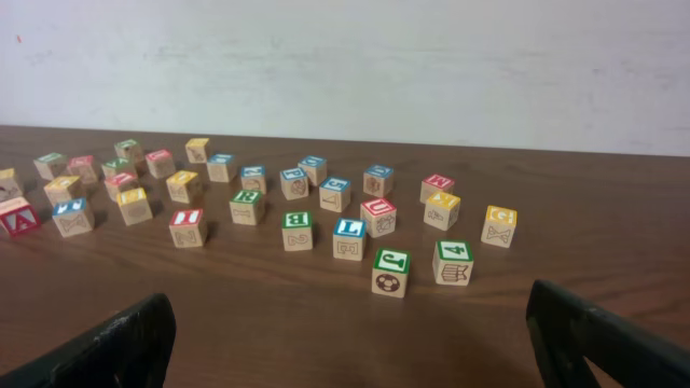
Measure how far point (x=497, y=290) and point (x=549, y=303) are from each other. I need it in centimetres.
26.3 centimetres
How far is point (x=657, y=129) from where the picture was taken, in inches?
21.6 inches
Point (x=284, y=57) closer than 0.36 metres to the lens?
No
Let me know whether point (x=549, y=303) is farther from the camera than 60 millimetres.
Yes
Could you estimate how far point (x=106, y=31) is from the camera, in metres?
0.595 metres
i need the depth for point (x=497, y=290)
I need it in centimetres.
32.3 centimetres
